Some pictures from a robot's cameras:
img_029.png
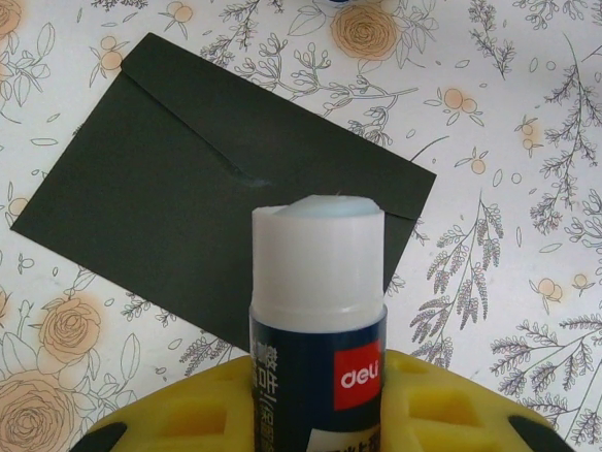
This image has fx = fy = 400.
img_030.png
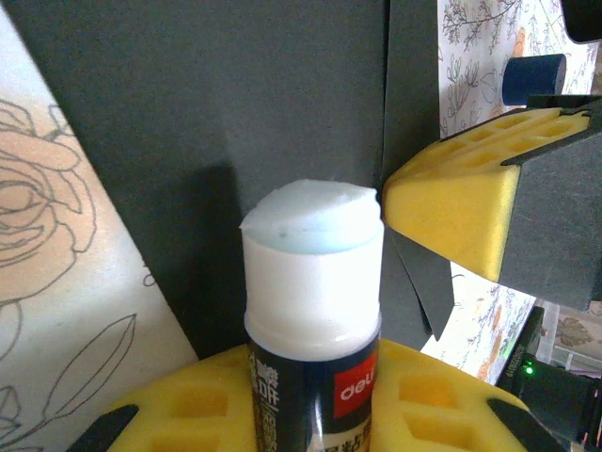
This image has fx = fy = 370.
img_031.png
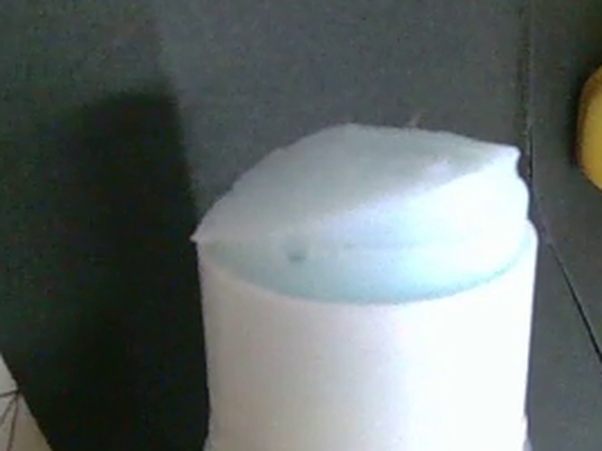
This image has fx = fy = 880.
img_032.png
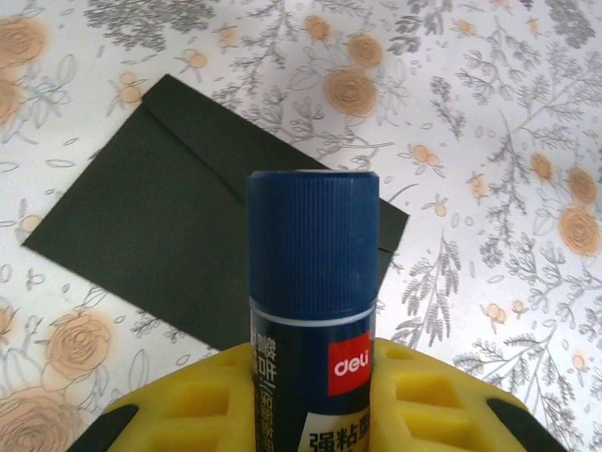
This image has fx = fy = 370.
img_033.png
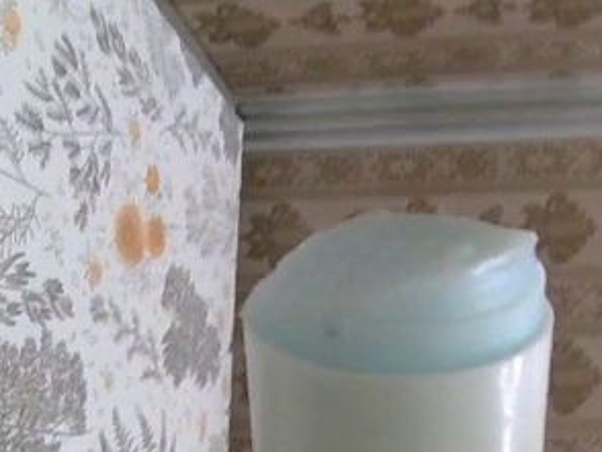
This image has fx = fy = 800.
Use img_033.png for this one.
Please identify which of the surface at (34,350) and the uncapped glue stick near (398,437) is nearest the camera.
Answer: the uncapped glue stick near (398,437)
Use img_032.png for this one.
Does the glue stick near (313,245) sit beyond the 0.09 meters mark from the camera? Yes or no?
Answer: no
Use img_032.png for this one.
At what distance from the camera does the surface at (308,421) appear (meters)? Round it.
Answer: about 0.06 meters
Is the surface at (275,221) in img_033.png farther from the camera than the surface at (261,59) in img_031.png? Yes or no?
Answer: yes
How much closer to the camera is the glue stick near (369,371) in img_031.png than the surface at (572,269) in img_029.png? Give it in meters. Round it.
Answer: 0.16 meters
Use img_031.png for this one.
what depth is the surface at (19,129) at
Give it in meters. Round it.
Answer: about 0.07 meters
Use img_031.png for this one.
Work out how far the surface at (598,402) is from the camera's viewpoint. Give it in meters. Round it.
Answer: about 0.16 meters
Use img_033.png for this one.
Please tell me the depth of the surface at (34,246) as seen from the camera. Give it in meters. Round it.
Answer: about 0.42 meters
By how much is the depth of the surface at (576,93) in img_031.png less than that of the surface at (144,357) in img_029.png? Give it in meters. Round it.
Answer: 0.06 meters
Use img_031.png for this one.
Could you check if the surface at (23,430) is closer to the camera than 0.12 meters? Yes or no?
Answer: yes
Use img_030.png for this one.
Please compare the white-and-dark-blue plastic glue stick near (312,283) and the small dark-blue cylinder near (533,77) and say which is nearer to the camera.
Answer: the white-and-dark-blue plastic glue stick
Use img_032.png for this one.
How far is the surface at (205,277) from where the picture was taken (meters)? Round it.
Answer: about 0.19 meters
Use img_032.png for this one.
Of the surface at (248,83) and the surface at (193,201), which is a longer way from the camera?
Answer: the surface at (248,83)
